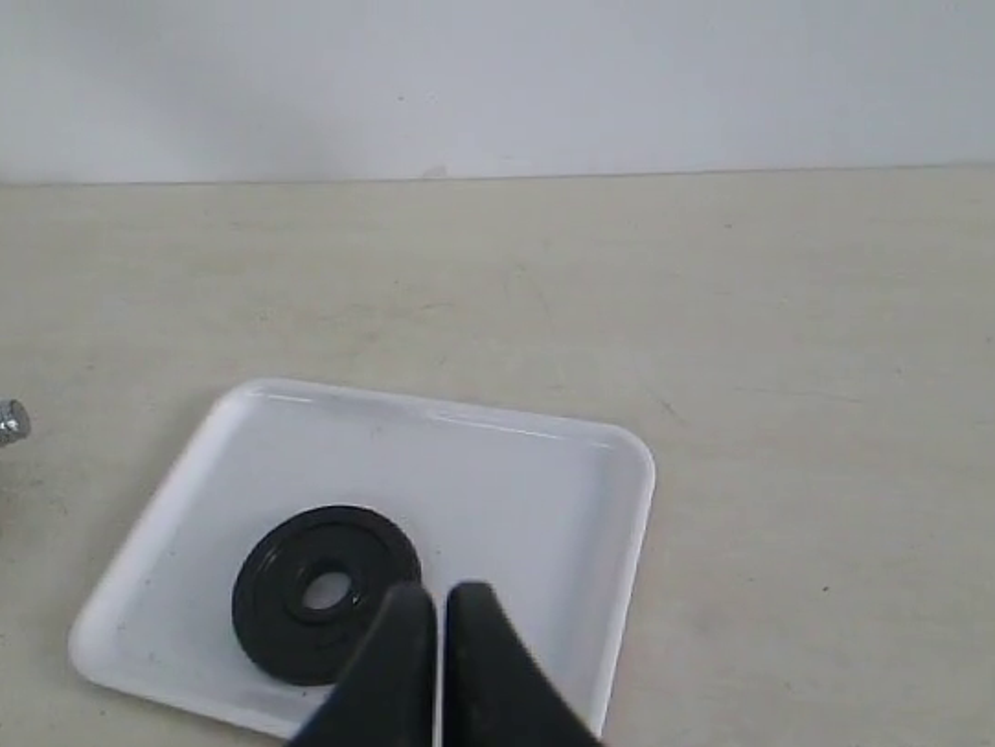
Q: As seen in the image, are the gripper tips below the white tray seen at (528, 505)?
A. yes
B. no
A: A.
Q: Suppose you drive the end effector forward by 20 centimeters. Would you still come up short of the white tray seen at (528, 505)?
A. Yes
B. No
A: A.
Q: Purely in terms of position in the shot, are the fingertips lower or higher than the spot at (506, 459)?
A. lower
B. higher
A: A.
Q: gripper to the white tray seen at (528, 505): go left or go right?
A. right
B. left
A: A.
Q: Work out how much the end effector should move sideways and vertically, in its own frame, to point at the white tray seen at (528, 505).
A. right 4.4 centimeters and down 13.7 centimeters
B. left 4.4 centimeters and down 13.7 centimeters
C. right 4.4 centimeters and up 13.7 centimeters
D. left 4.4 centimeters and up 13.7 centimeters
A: A.
